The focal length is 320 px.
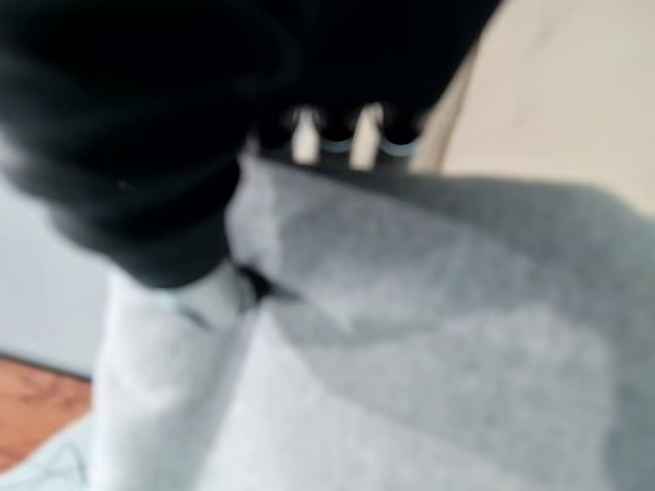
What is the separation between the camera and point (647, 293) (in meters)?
0.088

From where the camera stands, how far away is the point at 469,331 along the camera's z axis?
3.78 inches

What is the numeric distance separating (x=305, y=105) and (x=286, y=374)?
81mm

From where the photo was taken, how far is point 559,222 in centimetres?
9.7

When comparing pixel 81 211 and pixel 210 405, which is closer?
pixel 81 211

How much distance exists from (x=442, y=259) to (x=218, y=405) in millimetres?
88

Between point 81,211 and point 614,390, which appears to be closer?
point 81,211

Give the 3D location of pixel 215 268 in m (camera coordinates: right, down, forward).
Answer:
(-0.025, 0.002, 0.083)

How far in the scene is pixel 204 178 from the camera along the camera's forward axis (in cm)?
6.1

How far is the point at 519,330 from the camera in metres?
0.095

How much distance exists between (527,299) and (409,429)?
5.2cm

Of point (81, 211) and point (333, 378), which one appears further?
point (333, 378)

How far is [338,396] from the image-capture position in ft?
0.347

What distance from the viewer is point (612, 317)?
3.51 inches

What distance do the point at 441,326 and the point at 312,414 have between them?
50 mm

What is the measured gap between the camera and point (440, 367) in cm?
9.7

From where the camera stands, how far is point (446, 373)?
0.097 meters

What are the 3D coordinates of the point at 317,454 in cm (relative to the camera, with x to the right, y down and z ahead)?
(0.2, 6.2, 10.4)

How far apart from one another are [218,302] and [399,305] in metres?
0.052

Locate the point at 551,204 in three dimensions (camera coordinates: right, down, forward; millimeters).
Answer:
(72, -17, 98)

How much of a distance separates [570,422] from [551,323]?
0.095 feet
